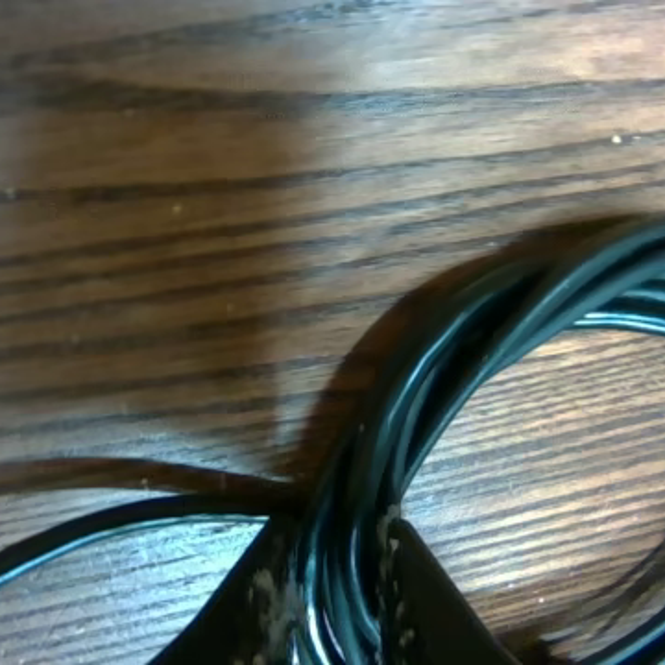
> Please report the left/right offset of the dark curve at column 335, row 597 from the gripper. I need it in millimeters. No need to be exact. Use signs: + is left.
+1
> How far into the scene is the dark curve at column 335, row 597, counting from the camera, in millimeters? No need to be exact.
103
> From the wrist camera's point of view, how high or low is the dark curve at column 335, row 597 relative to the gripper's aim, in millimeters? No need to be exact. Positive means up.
-14
